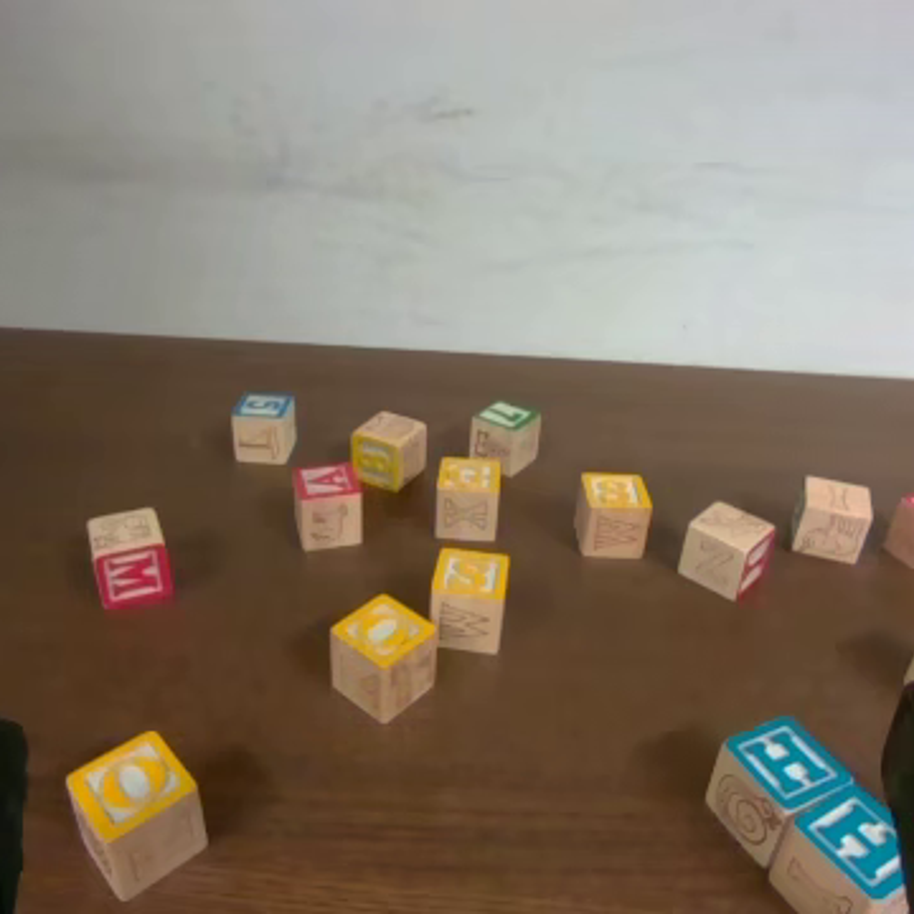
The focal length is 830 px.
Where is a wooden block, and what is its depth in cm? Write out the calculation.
Pixel: (382, 646)
Edge pixels: (340, 623), (427, 688)
Size in the image = √((427 − 340)² + (688 − 623)²) = 109 px
True size ≈ 4.3 cm
Distance = focal length × true size ÷ size in the image = 830 × 4.3 ÷ 109 = 32.7 cm
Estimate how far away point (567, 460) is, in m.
0.49
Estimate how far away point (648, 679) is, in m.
0.34
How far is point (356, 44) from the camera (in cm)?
52.7
